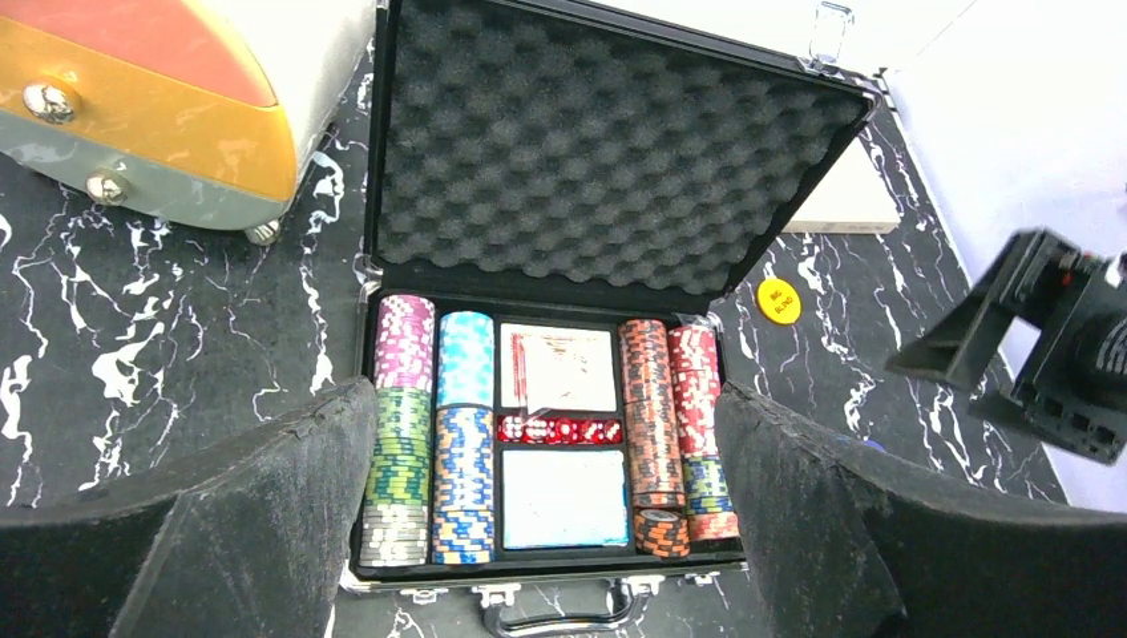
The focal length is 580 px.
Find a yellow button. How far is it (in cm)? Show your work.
Position in the image: (778, 299)
Edge pixels: (760, 283), (796, 319)
Size in pixels = sqrt((796 - 760)^2 + (319 - 283)^2) = 51 px
True size: about 5.1 cm
Distance = focal length * true size / size in pixels = 580 * 5.1 / 51 = 58.0 cm
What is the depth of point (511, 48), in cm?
30.5
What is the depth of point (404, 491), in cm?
35.5
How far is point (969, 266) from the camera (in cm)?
69.3
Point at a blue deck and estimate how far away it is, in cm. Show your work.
Position in the image: (564, 496)
Edge pixels: (501, 499), (626, 499)
Size in pixels = 626 - 501 = 125 px
True size: about 9.2 cm
Distance = focal length * true size / size in pixels = 580 * 9.2 / 125 = 42.7 cm
